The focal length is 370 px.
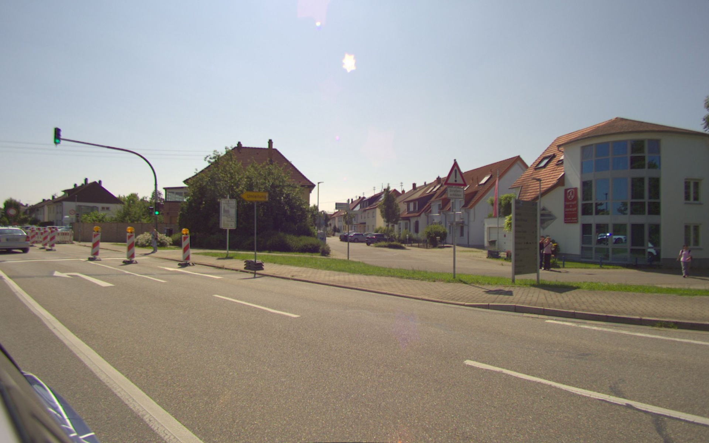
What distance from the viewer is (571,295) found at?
8461 millimetres

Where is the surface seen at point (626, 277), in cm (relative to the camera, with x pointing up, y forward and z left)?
(-262, 1738, -1309)

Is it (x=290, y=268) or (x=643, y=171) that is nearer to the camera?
(x=290, y=268)

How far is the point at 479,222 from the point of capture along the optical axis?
3979cm

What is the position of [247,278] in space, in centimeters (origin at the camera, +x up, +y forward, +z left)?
(-188, 1221, 338)

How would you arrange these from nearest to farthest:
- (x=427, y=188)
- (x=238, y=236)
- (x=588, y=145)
(x=588, y=145) → (x=238, y=236) → (x=427, y=188)

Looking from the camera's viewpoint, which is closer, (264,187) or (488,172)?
(264,187)

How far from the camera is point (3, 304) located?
7.25 meters

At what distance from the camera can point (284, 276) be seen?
1248cm

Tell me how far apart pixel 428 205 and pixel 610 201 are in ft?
94.7

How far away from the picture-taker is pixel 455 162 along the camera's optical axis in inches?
428

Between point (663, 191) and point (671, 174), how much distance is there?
1.17m

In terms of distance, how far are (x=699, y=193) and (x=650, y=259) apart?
5.98 metres

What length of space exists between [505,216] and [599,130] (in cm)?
1012

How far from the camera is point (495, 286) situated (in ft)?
32.4

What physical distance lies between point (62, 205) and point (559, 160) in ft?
270

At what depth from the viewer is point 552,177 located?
27.7 m

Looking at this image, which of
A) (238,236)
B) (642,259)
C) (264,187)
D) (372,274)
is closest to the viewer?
(372,274)

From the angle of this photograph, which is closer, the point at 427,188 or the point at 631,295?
the point at 631,295

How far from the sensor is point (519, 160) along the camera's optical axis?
40.5 m

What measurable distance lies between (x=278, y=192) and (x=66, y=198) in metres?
65.0

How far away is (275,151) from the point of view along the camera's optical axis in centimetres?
4706

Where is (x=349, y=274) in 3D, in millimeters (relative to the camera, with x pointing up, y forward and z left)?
(-1835, 12895, -23)
